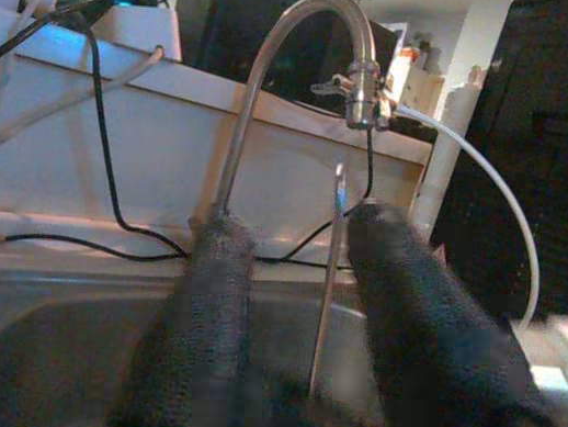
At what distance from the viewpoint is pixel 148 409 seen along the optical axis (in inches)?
2.19

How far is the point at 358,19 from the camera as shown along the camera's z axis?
36.8 centimetres

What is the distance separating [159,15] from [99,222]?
232 mm

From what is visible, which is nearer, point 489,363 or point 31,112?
point 489,363

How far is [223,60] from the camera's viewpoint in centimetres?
58.8

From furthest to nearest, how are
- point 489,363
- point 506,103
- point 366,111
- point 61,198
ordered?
point 506,103, point 61,198, point 366,111, point 489,363

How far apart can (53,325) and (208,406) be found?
399 mm

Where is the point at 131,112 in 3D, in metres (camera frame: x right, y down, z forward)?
(-0.164, -0.107, 0.462)

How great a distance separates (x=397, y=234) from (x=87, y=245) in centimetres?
46.9

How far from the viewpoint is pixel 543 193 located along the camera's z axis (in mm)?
521

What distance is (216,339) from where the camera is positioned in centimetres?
6.3

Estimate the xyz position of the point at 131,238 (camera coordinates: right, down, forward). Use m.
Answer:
(-0.179, 0.030, 0.507)

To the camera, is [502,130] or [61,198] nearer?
[61,198]

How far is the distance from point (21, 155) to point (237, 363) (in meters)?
0.447

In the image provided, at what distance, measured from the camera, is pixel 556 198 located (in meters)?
0.510

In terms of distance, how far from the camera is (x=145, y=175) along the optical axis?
0.494m

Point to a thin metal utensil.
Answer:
[328, 284]

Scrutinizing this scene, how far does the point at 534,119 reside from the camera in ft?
1.744
